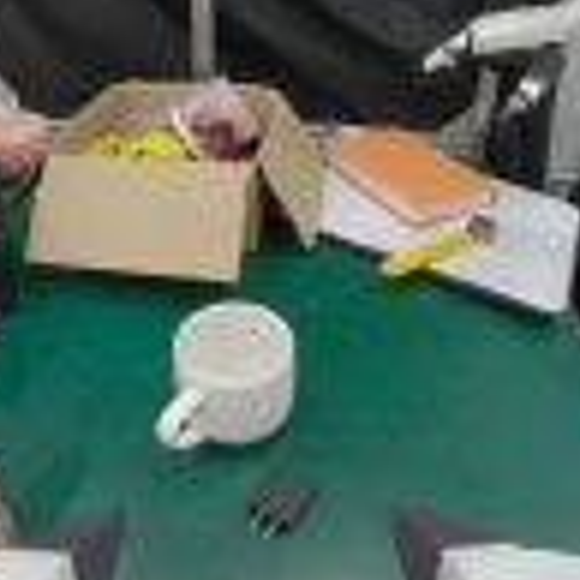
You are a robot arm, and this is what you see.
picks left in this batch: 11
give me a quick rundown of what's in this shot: A gripper's view of a green tabletop with a white mug, a small black plug, a filled cardboard box, and an orange book and a yellow-handled tool on a flat pale item.
Quick one: depth of the point at [266, 110], in cm? 72.8 cm
Tell me how far into the scene the green table at pixel [445, 421] sits, measured from the camera. Answer in cm. 43.5 cm
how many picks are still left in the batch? There are 11 picks left in the batch.
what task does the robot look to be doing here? Tabletop pick-and-place, by the look of it
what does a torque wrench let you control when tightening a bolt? How much torque is applied
Is the point at [409, 421] further back in the scene than the small black plug-like block at pixel [278, 499]? Answer yes or no. yes
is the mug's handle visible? Yes, the mug's handle is in view.
